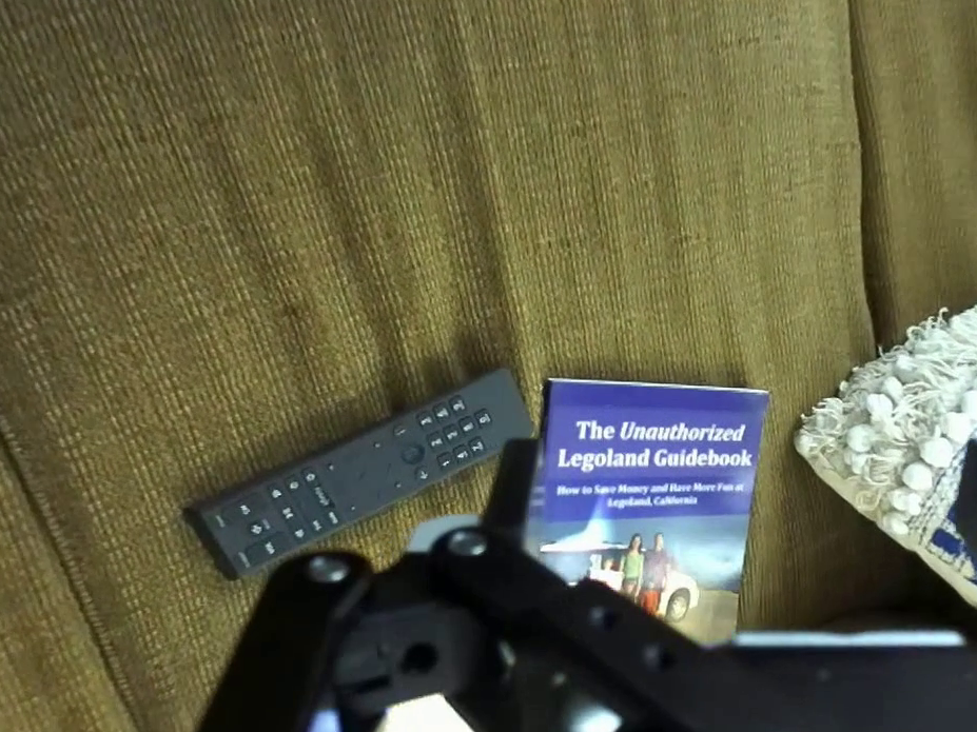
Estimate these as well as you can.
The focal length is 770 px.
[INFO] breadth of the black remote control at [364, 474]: 4.2 cm
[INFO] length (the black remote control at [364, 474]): 17.8 cm
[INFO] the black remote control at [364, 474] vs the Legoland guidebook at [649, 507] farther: the Legoland guidebook
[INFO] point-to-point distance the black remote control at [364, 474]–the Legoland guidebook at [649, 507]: 18.2 cm
